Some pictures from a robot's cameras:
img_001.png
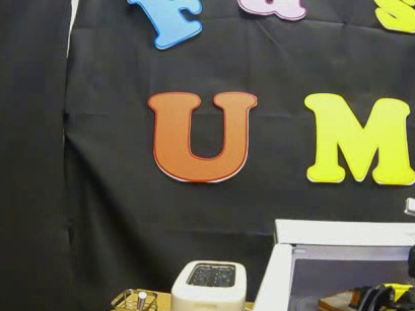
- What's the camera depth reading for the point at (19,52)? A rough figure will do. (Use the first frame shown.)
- It's roughly 82 centimeters from the lens.
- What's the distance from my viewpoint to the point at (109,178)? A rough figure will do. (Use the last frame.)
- Roughly 95 centimeters from the viewpoint.
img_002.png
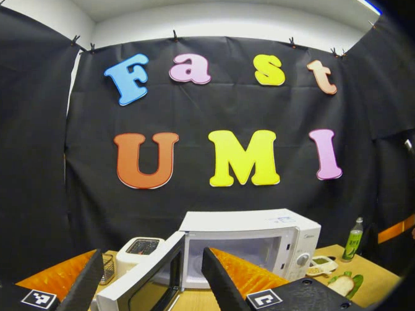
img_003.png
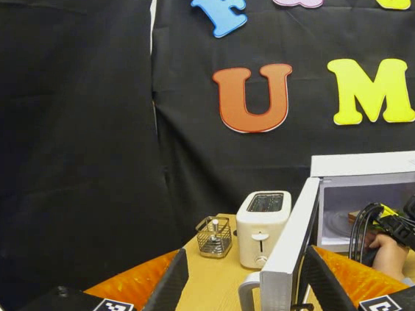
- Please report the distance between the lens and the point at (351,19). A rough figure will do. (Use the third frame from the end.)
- I'd estimate 97 centimeters.
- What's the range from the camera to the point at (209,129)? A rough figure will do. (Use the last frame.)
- I'd estimate 96 centimeters.
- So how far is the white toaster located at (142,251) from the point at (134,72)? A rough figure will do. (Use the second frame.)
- Roughly 105 centimeters.
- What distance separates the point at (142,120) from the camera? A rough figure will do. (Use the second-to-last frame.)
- I'd estimate 97 centimeters.
